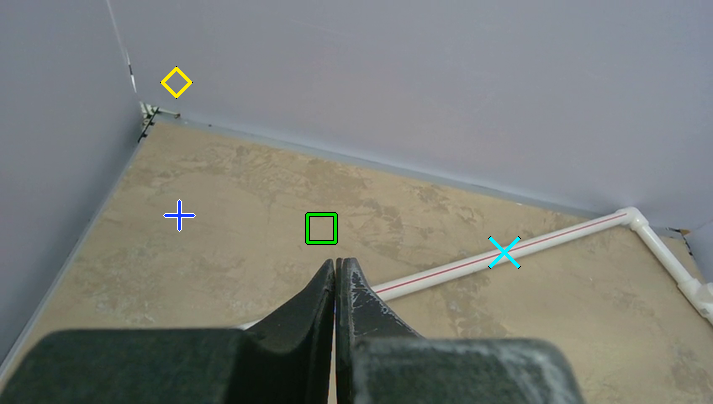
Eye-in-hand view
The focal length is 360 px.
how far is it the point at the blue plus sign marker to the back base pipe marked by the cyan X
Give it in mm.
They're about 526 millimeters apart.
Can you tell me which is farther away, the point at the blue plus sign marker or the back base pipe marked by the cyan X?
I think the back base pipe marked by the cyan X.
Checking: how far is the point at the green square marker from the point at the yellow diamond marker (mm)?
336 millimeters or so.
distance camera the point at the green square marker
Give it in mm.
The camera is 578 millimeters from the point at the green square marker.
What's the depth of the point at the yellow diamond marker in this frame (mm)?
About 583 millimeters.
